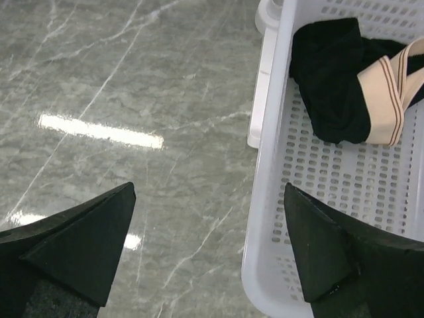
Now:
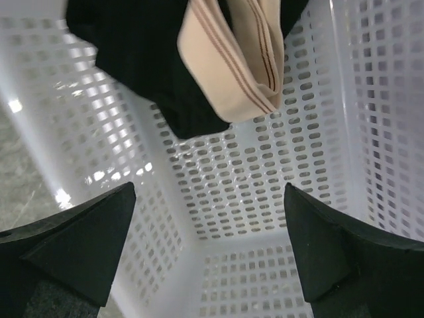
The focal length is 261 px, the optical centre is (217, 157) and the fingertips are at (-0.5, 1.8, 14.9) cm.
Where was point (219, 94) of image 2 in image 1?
[379, 112]
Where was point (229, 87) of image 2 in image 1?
[387, 111]
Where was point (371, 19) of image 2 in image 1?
out of view
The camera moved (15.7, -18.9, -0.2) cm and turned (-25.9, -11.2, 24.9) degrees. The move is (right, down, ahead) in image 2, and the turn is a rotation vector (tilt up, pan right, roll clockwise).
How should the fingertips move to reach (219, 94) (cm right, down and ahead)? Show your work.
In image 1: (379, 112)
Lens distortion: small
Without the rotation = (379, 112) rotated by (25.9, 11.2, -24.9) degrees = (444, -176)
Disparity in y = -176 - 94 = -270 px
Pixels from centre = -176 - 157 = -333 px
Depth = (focal length * move down - pixels from centre * move ahead) / disparity = (261 * (-18.9) - (-333) * (-0.2)) / (-270) = (-4932.9 - 66.6) / (-270) = -4999.5 / (-270) = 18.5 cm
Right of the camera = (x - centre x) * depth / focal length = (219 - 217) * 18.5 / 261 = 0.1 cm
Down from the camera = (y - centre y) * depth / focal length = (94 - 157) * 18.5 / 261 = -4.5 cm
From the fingertips = (right, down, depth) - fingertips = (0.1, -4.5, 18.5) - (-0.5, 1.8, 14.9) = (0.6, -6.3, 3.6) cm
Would closing now pinch that exact spot? no
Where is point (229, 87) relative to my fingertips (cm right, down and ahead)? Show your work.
In image 1: (387, 111)
Lens distortion: small
Without the rotation = (387, 111) rotated by (25.9, 11.2, -24.9) degrees = (458, -187)
Disparity in y = -187 - 87 = -274 px
Pixels from centre = -187 - 157 = -344 px
Depth = (focal length * move down - pixels from centre * move ahead) / disparity = (261 * (-18.9) - (-344) * (-0.2)) / (-274) = (-4932.9 - 68.8) / (-274) = -5001.7 / (-274) = 18.3 cm
Right of the camera = (x - centre x) * depth / focal length = (229 - 217) * 18.3 / 261 = 0.8 cm
Down from the camera = (y - centre y) * depth / focal length = (87 - 157) * 18.3 / 261 = -4.9 cm
From the fingertips = (right, down, depth) - fingertips = (0.8, -4.9, 18.3) - (-0.5, 1.8, 14.9) = (1.3, -6.7, 3.4) cm
Would closing now pinch that exact spot? no
